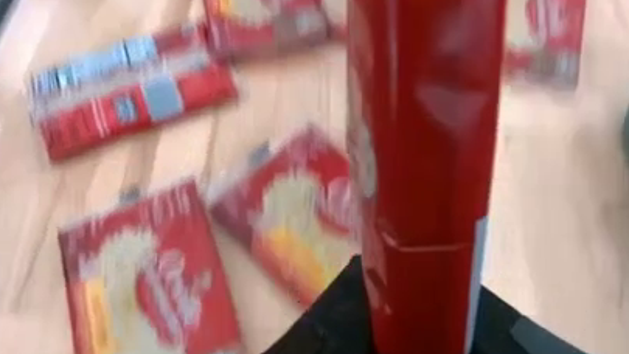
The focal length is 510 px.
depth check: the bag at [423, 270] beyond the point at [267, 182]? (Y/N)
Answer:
N.
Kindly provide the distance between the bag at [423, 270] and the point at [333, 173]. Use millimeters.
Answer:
About 308 millimeters apart.
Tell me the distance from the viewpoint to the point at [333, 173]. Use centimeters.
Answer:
It's about 36.8 centimeters away.
